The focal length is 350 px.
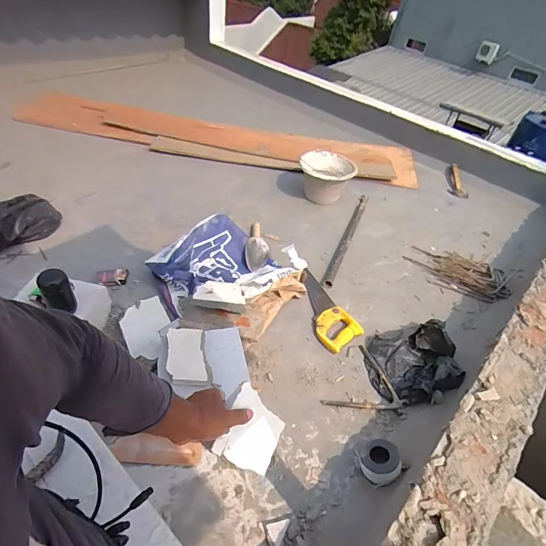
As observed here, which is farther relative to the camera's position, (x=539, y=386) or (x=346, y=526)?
(x=539, y=386)

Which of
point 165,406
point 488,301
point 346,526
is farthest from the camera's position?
point 488,301

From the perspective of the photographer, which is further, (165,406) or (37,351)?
(165,406)

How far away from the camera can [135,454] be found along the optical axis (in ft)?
2.547

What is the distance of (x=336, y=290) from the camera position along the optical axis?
1.227 m

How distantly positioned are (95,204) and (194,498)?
1146 mm

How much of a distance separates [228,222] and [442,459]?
2.998 feet

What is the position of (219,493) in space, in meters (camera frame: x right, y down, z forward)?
(-0.113, 0.469, 0.740)

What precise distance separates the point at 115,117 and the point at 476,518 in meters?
2.257

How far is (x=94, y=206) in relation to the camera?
4.591 feet

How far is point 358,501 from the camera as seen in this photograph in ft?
2.445

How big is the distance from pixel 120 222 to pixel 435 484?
1272 mm

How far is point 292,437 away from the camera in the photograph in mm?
833

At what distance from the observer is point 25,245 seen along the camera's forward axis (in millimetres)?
1185

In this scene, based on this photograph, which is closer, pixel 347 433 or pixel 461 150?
pixel 347 433

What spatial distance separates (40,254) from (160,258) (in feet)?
1.462

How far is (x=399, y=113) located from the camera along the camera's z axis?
214.5 cm

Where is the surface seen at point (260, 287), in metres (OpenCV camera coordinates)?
(-0.039, 0.047, 1.083)

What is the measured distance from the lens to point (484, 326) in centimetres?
115.2

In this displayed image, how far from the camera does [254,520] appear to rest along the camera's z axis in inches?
28.04

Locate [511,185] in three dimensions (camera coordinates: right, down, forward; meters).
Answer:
(1.166, -0.429, 1.769)

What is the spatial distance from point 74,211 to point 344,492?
1.313m

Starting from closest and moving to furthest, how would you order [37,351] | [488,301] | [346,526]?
[37,351]
[346,526]
[488,301]
